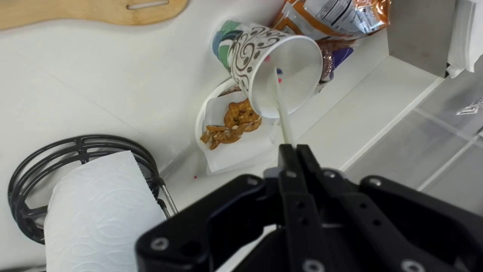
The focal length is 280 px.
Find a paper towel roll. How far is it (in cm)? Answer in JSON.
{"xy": [102, 212], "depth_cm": 25.6}
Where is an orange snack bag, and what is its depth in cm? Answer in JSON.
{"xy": [335, 17], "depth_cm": 32.4}
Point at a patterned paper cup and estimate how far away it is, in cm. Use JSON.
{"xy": [245, 56], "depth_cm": 26.2}
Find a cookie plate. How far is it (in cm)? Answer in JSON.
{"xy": [200, 120], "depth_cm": 37.4}
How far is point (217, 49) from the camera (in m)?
0.315
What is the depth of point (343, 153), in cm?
49.0
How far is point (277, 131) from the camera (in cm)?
47.7
